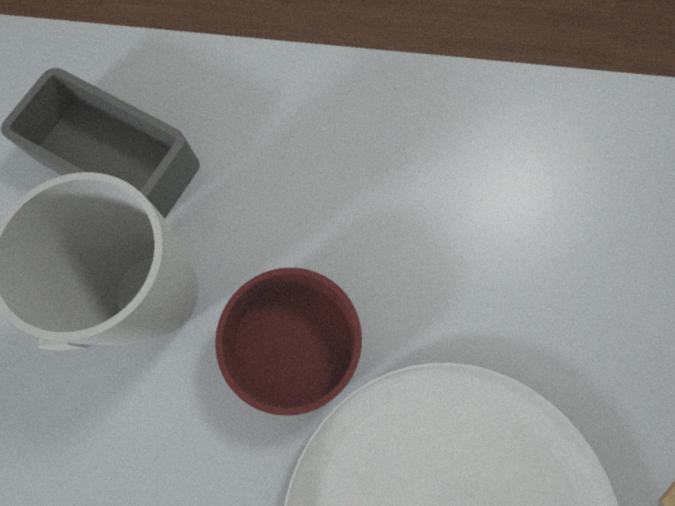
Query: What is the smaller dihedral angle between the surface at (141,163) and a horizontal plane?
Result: 0°
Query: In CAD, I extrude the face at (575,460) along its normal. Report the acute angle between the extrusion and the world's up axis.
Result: 25°
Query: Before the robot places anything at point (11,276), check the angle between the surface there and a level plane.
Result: 89°
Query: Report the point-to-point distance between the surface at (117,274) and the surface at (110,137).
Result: 0.10 m
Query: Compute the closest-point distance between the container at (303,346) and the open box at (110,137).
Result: 0.08 m
